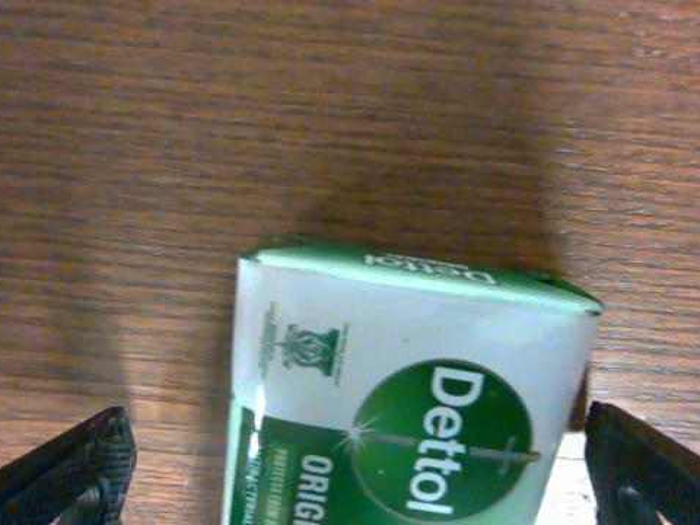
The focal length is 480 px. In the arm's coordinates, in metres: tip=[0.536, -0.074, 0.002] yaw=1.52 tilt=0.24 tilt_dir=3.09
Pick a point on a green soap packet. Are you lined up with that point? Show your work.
Green soap packet: at (411, 394)
Going straight down, the gripper lands at: (346, 434)
Gap right in the image: about 0.010 m
Gap up in the image: about 0.019 m
Image right, in the arm's axes = (cos(yaw), sin(yaw)) = (cos(1.52), sin(1.52)) = (0.051, 0.999)
Image up, in the arm's axes = (-sin(yaw), cos(yaw)) = (-0.999, 0.051)
Move = gap right * image right + gap up * image up = 0.010 * (0.051, 0.999) + 0.019 * (-0.999, 0.051) = (-0.018, 0.011) m
New position = tip + move = (0.536, -0.074) + (-0.018, 0.011) = (0.518, -0.063) m
Distance to move = sqrt((-0.018)^2 + 0.011^2) = 0.021 m
Lined up (within 0.02 m)? 0.021 >= 0.02, so no
